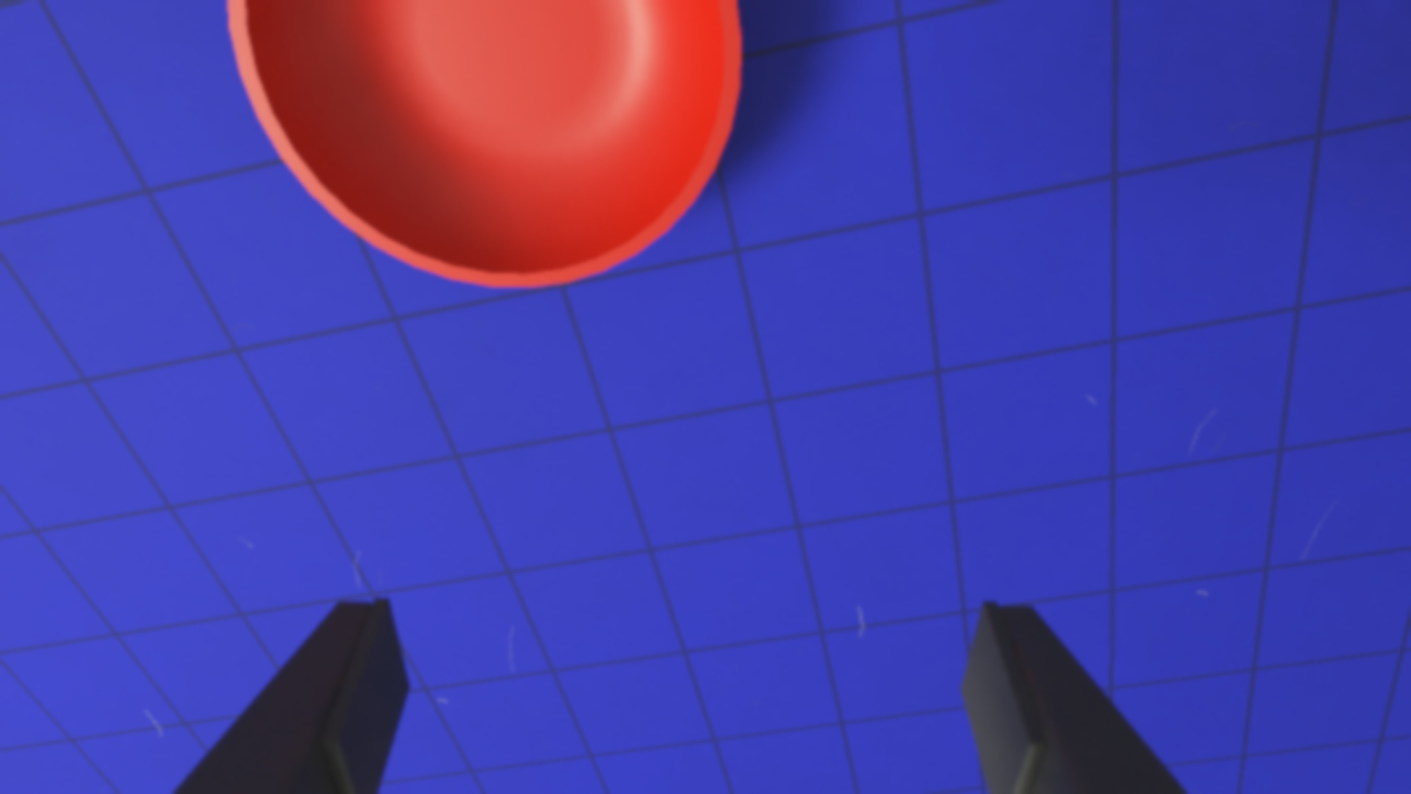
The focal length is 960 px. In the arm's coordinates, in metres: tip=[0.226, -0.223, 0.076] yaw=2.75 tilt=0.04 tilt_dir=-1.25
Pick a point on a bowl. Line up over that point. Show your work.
Bowl: at (497, 122)
Where the gripper would land: (704, 243)
Gap right in the picture ≈ -0.044 m
Gap up in the picture ≈ 0.028 m
Picture right, in the arm's axes = (cos(yaw), sin(yaw)) = (cos(2.75), sin(2.75)) = (-0.924, 0.382)
Picture up, in the arm's axes = (-sin(yaw), cos(yaw)) = (-0.382, -0.924)
Move = gap right × picture right + gap up × picture up = -0.044 × (-0.924, 0.382) + 0.028 × (-0.382, -0.924) = (0.030, -0.043) m
Target = tip + move = (0.226, -0.223) + (0.030, -0.043) = (0.256, -0.266) m
Length of the move = √(0.030² + (-0.043)²) = 0.052 m
Lined up before moving (within 0.02 m)? 0.052 ≥ 0.02, so no
